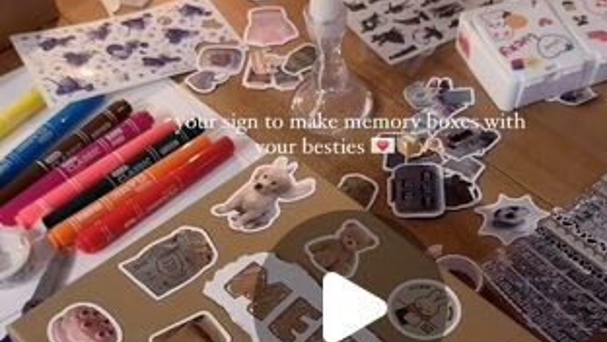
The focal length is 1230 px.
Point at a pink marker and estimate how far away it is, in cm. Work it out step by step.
Pixel: (94, 173)
Edges: (18, 222), (174, 121)
Span in the image = √((174 - 18)² + (222 - 121)²) = 186 px
True span ≈ 12.1 cm
Distance from the camera = focal length · true span / span in the image = 1230 · 12.1 / 186 = 80.0 cm
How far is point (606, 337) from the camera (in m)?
0.753
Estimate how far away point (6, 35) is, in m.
0.916
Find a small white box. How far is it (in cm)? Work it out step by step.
Pixel: (522, 51)
Edges: (460, 26), (590, 78)
Span in the image = √((590 - 460)² + (78 - 26)²) = 140 px
True span ≈ 9.8 cm
Distance from the camera = focal length · true span / span in the image = 1230 · 9.8 / 140 = 86.1 cm
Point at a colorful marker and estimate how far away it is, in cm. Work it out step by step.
Pixel: (123, 193)
Edges: (49, 241), (209, 136)
Span in the image = √((209 - 49)² + (241 - 136)²) = 191 px
True span ≈ 12.0 cm
Distance from the camera = focal length · true span / span in the image = 1230 · 12.0 / 191 = 77.3 cm
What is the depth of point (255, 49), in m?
0.911
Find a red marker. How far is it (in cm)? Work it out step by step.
Pixel: (152, 197)
Edges: (78, 249), (232, 142)
Span in the image = √((232 - 78)² + (249 - 142)²) = 188 px
True span ≈ 12.0 cm
Distance from the camera = focal length · true span / span in the image = 1230 · 12.0 / 188 = 78.5 cm
